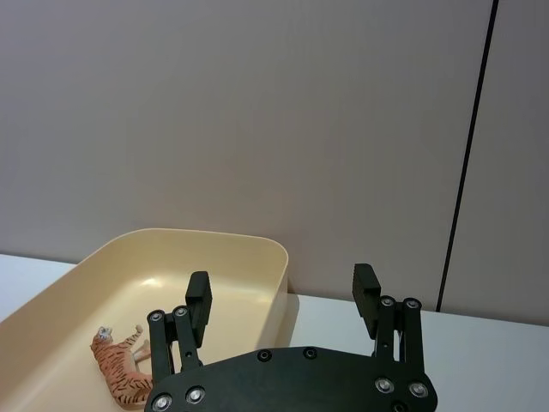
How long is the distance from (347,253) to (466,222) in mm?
131

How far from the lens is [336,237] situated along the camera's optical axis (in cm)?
40.0

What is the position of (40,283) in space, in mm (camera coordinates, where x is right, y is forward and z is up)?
(-361, 519, -120)

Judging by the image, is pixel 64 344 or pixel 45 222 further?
pixel 45 222

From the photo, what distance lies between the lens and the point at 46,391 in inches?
13.47

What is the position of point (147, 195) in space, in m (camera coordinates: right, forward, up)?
(-0.166, 0.445, 0.015)

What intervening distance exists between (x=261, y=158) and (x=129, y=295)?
265 millimetres

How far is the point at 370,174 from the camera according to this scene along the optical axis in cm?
35.1

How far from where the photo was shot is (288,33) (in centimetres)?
30.6

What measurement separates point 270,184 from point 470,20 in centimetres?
23.6

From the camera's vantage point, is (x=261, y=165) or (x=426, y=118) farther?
(x=261, y=165)

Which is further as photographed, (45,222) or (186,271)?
(45,222)

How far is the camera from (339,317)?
406 millimetres

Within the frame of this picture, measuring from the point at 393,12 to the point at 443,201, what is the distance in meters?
0.185

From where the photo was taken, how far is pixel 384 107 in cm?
31.5

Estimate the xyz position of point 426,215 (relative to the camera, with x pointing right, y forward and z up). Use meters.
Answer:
(0.162, 0.356, -0.009)

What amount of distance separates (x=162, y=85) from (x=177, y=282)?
0.262m

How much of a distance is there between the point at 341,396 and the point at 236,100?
1.001 ft

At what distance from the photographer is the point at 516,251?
0.348 metres

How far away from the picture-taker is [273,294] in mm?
434

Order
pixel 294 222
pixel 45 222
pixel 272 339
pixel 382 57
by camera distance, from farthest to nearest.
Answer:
pixel 45 222 → pixel 294 222 → pixel 272 339 → pixel 382 57

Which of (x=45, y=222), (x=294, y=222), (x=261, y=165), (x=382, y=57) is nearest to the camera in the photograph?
(x=382, y=57)

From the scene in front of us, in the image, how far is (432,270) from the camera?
0.387 metres
